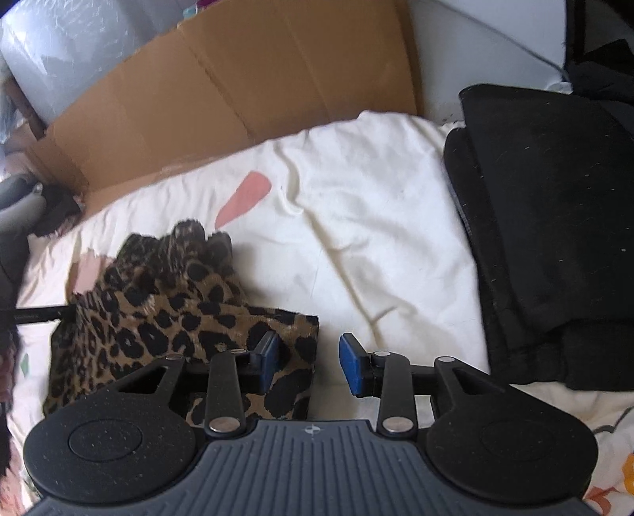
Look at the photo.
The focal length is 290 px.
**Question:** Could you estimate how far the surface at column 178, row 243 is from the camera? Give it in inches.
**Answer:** Its depth is about 8.8 inches.

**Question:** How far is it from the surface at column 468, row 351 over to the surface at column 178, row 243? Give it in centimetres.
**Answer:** It comes to 22.4 centimetres.

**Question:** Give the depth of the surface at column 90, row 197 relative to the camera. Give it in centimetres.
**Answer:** I'd say 52.6 centimetres.

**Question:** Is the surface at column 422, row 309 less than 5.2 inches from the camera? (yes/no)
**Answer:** no

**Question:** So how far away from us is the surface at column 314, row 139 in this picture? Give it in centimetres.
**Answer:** The camera is 29.1 centimetres from the surface at column 314, row 139.

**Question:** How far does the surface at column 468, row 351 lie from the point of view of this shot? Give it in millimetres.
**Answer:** Depth: 151 millimetres.

